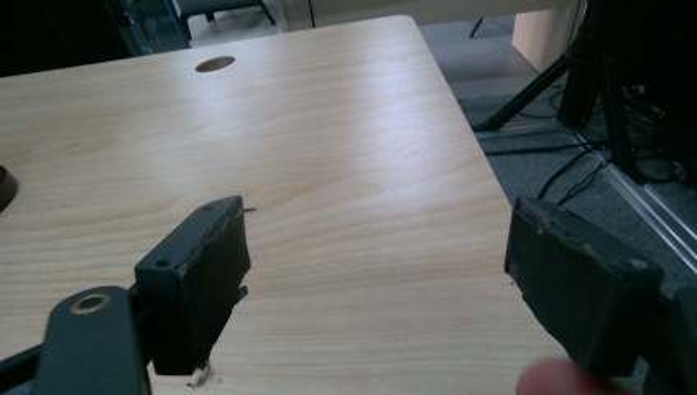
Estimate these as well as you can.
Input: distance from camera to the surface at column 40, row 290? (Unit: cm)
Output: I'd estimate 19.0 cm.
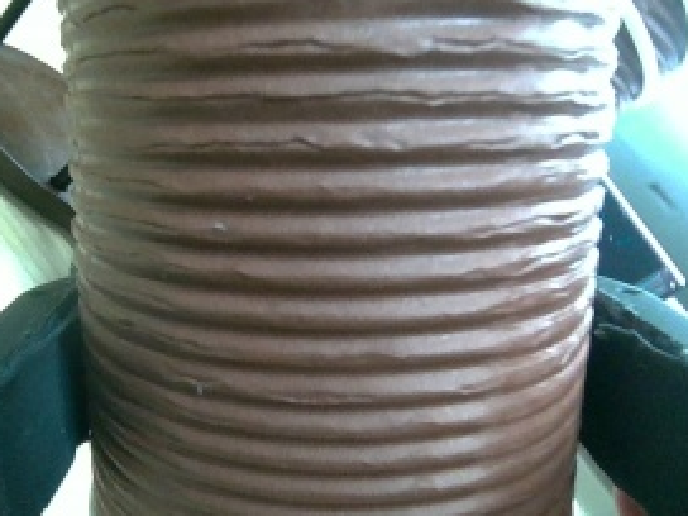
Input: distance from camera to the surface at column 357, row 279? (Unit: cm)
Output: I'd estimate 5.5 cm.
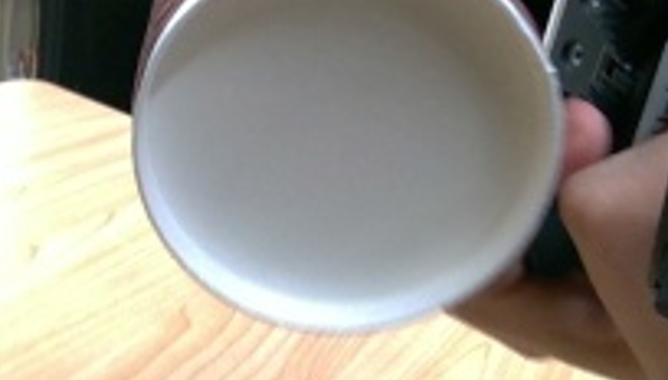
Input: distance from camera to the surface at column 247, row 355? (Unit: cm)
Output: I'd estimate 34.2 cm.
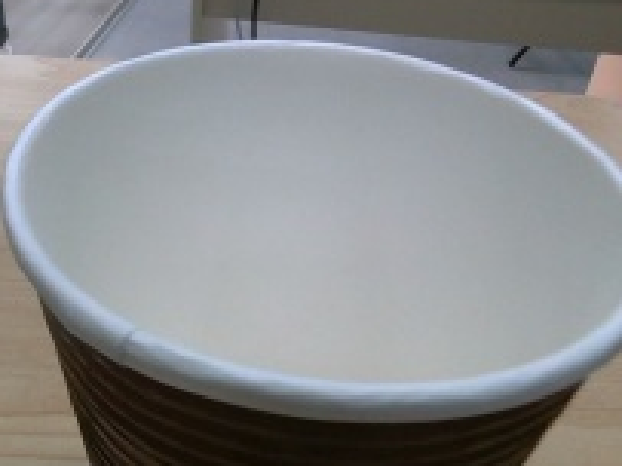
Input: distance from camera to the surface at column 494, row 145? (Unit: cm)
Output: I'd estimate 10.5 cm.
